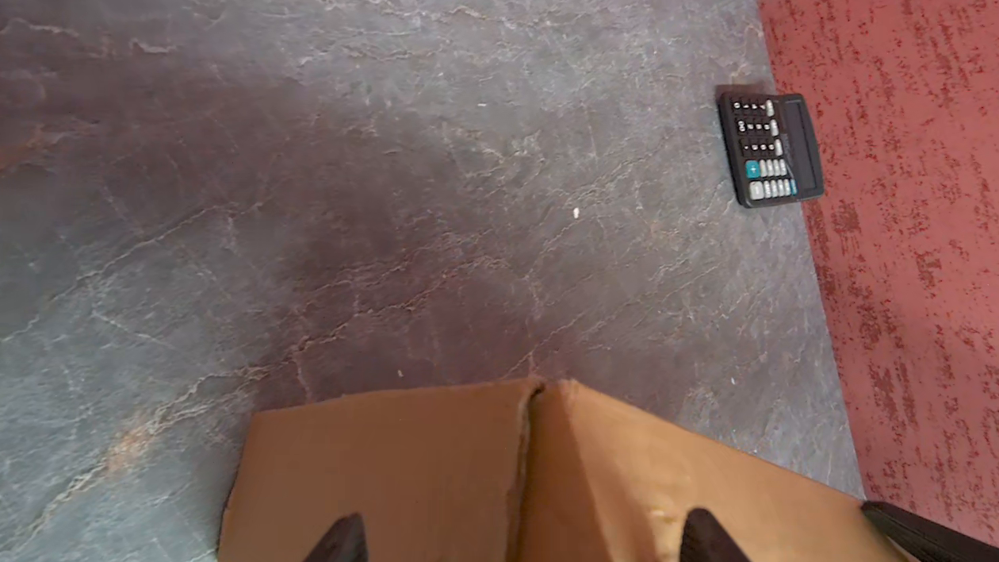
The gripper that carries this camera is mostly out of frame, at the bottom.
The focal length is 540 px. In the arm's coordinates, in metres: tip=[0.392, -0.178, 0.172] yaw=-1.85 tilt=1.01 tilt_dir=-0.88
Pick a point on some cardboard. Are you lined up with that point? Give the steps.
Cardboard: pixel (525, 492)
Spot straight below the gripper: (476, 535)
Error right in the image ≈ 0.006 m
Error up in the image ≈ 0.007 m
Image right, in the arm's axes = (cos(yaw), sin(yaw)) = (cos(-1.85), sin(-1.85)) = (-0.276, -0.961)
Image up, in the arm's axes = (-sin(yaw), cos(yaw)) = (0.961, -0.276)
Move = error right * image right + error up * image up = 0.006 * (-0.276, -0.961) + 0.007 * (0.961, -0.276) = (0.005, -0.008) m
Target = tip + move = (0.392, -0.178) + (0.005, -0.008) = (0.397, -0.186) m
Distance to move = sqrt(0.005^2 + (-0.008)^2) = 0.009 m
Lined up (within 0.02 m)? 0.009 < 0.02, so yes
